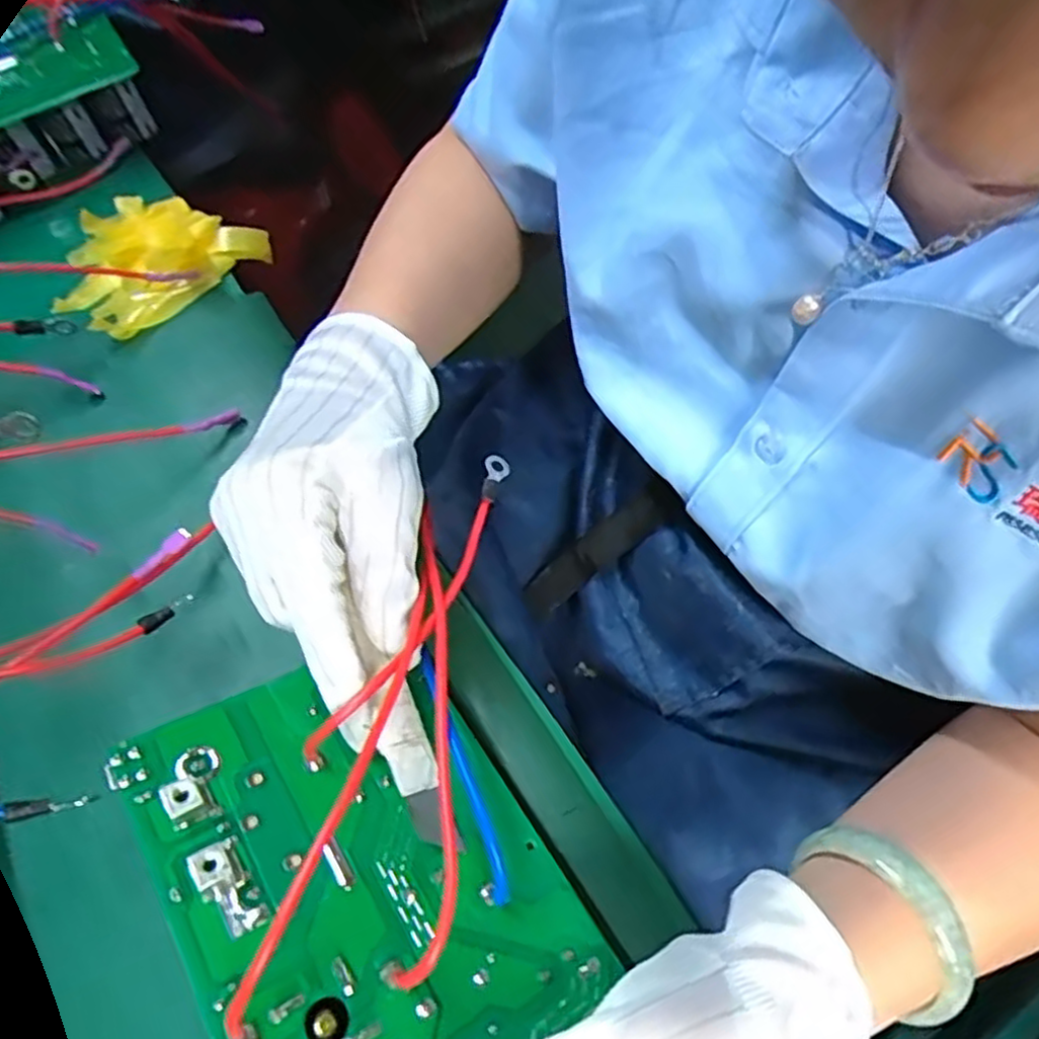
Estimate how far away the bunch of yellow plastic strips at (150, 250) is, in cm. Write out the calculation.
Opposite edges: (67, 257), (273, 257)
Real span ≈ 12.4 cm
Span in the image = 273 − 67 = 206 px
Focal length ≈ 720 px
Distance from the camera = focal length × real span ÷ span in the image = 720 × 12.4 ÷ 206 = 43.3 cm
